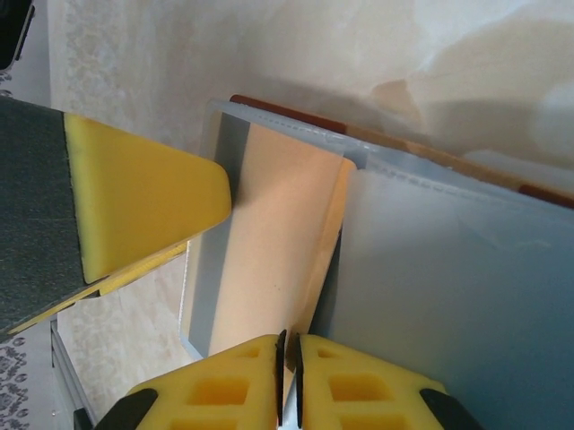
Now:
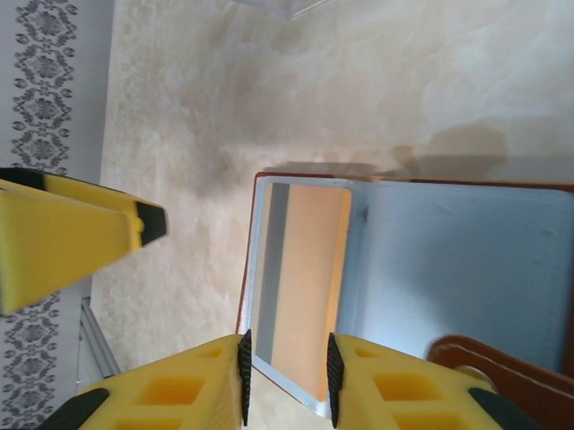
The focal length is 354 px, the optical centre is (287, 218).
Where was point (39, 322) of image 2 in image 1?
[3, 353]
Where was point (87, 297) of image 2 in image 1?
[54, 320]
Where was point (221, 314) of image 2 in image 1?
[179, 340]
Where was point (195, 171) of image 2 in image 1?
hidden
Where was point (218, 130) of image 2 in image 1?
[155, 109]
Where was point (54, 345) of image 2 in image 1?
[23, 376]
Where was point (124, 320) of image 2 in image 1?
[87, 345]
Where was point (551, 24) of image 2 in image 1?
out of view
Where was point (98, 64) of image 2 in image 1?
[39, 60]
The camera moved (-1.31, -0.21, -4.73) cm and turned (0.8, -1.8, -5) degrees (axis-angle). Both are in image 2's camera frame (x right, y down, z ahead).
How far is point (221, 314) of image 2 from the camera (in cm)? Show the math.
In image 1: (179, 340)
Lens distortion: small
Corrected for the turn = (179, 340) rotated by (-0.8, 1.8, 5) degrees = (180, 335)
Parallax in x = 180 - 221 = -41 px
Pixels from centre = 180 - 287 = -107 px
Depth = (focal length × move right - pixels from centre × move ahead) / parallax = (354 × (-1.31) - (-107) × (-4.73)) / (-41) = (-463.74 - 506.11) / (-41) = -969.85 / (-41) = 23.7 cm
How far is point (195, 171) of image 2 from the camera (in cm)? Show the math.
In image 1: hidden, so can't triangulate
Depth ≈ 26.6 cm
